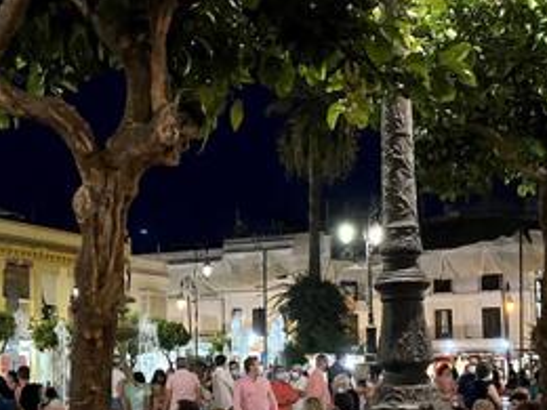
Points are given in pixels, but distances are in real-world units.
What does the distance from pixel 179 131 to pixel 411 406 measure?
3.20m

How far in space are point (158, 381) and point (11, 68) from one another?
44.9ft

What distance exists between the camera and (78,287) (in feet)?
12.8

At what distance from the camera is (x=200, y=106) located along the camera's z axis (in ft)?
16.9

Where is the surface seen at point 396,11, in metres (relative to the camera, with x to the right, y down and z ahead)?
(0.59, -0.93, 5.32)

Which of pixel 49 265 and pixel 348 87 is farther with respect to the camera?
pixel 49 265

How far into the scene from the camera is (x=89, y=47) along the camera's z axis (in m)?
5.17

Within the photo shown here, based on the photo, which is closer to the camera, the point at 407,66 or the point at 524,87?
the point at 407,66

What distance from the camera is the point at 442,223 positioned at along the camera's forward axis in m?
62.0

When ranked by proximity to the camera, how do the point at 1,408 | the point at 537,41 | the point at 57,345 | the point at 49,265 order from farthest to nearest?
the point at 49,265, the point at 57,345, the point at 1,408, the point at 537,41

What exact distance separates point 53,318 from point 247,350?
17883 mm

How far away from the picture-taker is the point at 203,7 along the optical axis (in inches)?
194

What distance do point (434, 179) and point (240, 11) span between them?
19.0 ft

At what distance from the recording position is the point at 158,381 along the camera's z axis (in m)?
18.4

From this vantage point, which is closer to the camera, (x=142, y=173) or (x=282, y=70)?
(x=142, y=173)

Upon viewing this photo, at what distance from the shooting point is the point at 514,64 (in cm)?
871

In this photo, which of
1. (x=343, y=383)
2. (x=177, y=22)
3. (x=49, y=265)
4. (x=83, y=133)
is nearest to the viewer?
(x=83, y=133)

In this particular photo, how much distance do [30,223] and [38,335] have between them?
1233 centimetres

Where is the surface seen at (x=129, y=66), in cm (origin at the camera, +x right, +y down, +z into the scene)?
(-57, -55, 431)

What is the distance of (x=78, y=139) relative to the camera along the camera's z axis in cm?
394

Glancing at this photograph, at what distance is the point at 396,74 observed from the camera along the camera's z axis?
5.27 meters

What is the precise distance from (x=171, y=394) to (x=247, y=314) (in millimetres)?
47302

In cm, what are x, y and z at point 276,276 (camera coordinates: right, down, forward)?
(17, 407, 6244)
